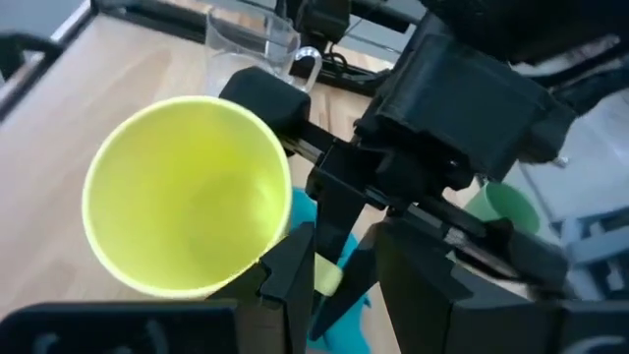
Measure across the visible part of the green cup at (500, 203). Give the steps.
True size ≈ 8.9 cm
Opposite edges: (474, 197), (537, 213)
Apparent size = √((537 − 474)² + (213 − 197)²) = 65 px
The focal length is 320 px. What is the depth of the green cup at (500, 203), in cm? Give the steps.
Distance from the camera = focal length × true size ÷ apparent size = 320 × 8.9 ÷ 65 = 43.8 cm
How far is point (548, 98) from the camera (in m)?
0.104
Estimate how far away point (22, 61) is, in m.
0.421
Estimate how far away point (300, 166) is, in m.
0.489
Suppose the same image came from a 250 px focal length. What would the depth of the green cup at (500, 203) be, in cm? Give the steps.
Distance from the camera = focal length × true size ÷ apparent size = 250 × 8.9 ÷ 65 = 34.2 cm
